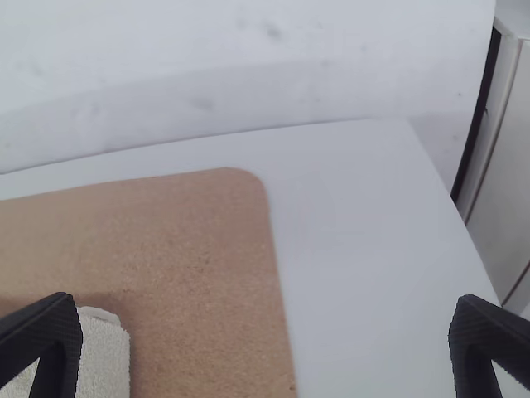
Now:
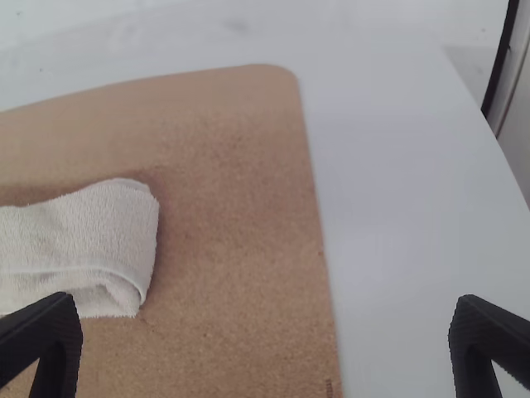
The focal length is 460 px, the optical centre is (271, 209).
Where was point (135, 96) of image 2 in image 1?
[99, 205]
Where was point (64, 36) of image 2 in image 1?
[29, 113]
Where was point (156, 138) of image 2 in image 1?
[122, 258]
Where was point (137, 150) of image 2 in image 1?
[104, 270]
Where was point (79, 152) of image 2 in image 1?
[46, 267]
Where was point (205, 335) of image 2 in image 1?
out of view
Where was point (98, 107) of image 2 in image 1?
[62, 214]
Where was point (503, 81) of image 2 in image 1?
[479, 145]
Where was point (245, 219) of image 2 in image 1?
[216, 352]
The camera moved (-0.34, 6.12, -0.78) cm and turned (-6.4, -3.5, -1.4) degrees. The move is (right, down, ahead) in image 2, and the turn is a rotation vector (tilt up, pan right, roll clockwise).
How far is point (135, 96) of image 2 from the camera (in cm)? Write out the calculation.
Match in image 1: (99, 205)
Lens distortion: too large to triangulate
Depth by eye ≈ 44.5 cm
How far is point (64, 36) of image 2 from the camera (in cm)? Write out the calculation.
Match in image 1: (29, 113)
Lens distortion: too large to triangulate
Depth by eye ≈ 71.9 cm
